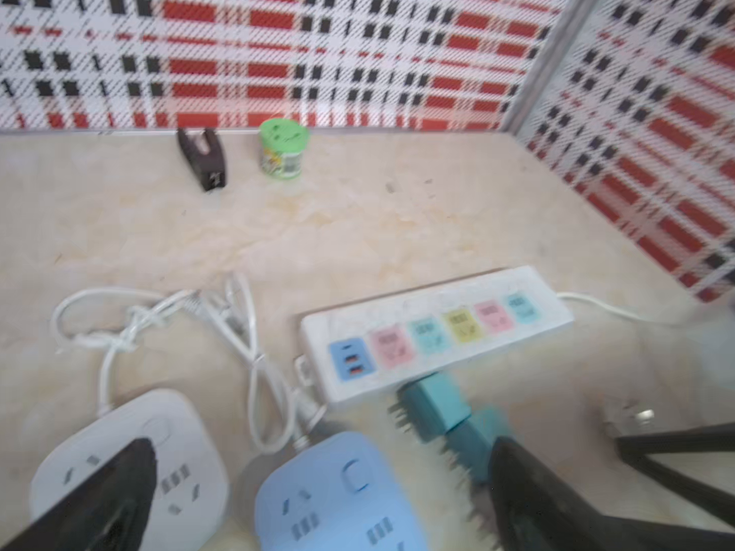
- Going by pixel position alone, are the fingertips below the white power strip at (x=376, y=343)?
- yes
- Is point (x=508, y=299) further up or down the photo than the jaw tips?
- up
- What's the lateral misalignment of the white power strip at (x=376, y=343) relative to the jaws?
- right by 5.3 cm
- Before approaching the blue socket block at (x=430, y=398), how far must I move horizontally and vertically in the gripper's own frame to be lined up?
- right by 9.4 cm / down by 13.6 cm
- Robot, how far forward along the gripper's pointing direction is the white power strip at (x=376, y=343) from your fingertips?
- 18.4 cm
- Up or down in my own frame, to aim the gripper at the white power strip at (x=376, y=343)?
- down
